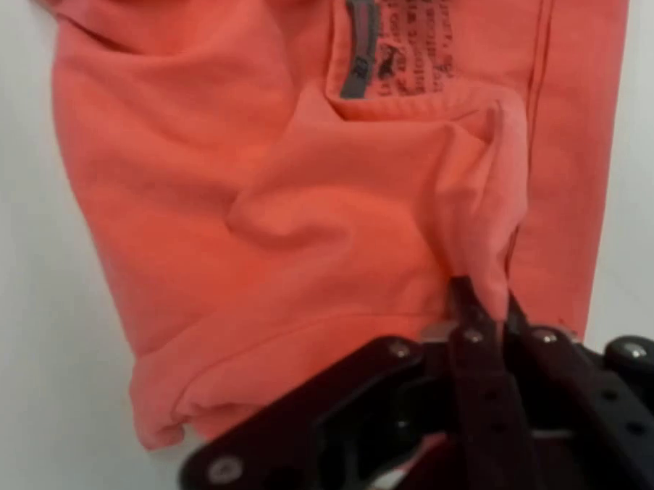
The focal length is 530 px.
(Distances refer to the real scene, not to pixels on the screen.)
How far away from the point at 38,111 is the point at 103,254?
0.204 ft

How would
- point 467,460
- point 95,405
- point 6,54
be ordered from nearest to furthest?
point 467,460 < point 6,54 < point 95,405

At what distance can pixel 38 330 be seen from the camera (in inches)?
9.41

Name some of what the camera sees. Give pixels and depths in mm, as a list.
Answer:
- sweatshirt [201, 200]: 233 mm
- grey label [363, 51]: 240 mm

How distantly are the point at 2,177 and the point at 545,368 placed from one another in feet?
0.711

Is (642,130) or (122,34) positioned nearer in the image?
(122,34)

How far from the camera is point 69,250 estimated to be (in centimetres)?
23.5

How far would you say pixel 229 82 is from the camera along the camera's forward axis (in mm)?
231

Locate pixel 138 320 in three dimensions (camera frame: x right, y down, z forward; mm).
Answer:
(-80, 32, 237)

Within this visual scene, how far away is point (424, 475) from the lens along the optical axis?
0.281 feet

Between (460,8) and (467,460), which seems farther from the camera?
(460,8)

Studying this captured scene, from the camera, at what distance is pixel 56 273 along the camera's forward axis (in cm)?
23.6

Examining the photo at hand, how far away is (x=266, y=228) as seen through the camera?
22.3cm

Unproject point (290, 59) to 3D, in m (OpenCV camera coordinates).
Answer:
(-0.016, -0.084, 0.242)

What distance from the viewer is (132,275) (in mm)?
233

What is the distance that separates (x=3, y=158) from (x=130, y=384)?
0.357 ft

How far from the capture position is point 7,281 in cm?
23.3

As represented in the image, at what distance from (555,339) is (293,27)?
181 mm
